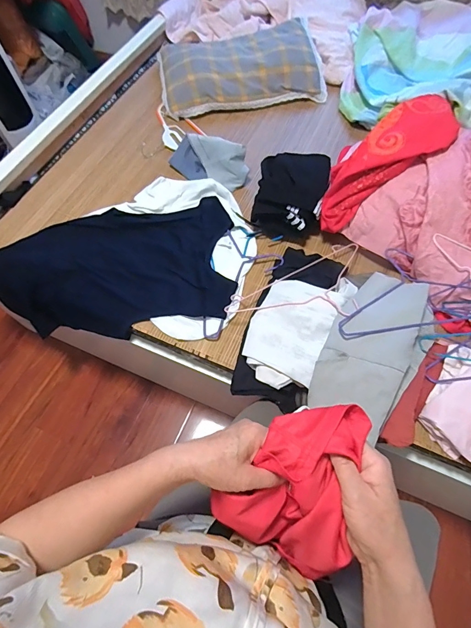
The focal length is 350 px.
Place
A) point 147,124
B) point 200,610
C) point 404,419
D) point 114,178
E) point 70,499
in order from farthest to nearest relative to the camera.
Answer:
1. point 147,124
2. point 114,178
3. point 404,419
4. point 70,499
5. point 200,610

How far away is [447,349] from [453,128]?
19.82 inches

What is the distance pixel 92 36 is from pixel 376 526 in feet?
7.92

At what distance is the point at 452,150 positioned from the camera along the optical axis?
0.80 metres

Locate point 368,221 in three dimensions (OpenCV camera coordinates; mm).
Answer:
(319, -223, 838)

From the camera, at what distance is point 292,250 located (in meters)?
0.86

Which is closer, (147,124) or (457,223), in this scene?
(457,223)

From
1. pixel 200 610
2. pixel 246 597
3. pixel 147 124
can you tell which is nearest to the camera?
pixel 200 610

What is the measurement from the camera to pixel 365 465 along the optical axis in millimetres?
340

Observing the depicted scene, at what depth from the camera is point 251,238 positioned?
0.90 m

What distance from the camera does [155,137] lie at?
3.549 ft

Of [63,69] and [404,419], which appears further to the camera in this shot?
[63,69]

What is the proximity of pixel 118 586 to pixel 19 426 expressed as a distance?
1025 mm

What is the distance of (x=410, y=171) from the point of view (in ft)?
2.65

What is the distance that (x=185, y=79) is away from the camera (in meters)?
1.10

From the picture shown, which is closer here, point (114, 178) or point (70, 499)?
point (70, 499)

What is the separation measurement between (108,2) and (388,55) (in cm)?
136.5

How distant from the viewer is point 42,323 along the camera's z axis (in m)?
0.90

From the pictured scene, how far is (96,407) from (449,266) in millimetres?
1075

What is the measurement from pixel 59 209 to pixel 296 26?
1010 mm

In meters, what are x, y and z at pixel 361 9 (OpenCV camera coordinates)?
(0.440, -1.066, 1.221)

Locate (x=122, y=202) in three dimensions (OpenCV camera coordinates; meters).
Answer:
(-0.309, -0.304, 0.954)

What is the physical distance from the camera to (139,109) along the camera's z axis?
1.15 metres
